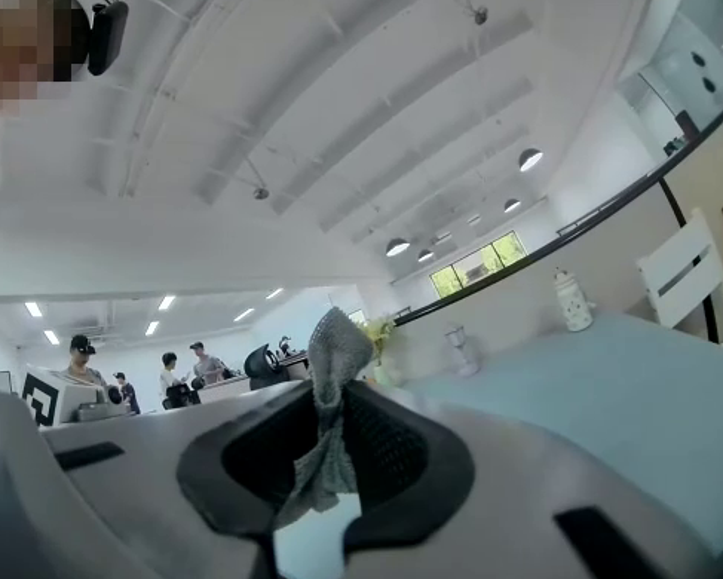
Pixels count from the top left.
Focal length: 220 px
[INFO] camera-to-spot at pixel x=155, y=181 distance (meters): 1.91
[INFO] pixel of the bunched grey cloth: x=337, y=343
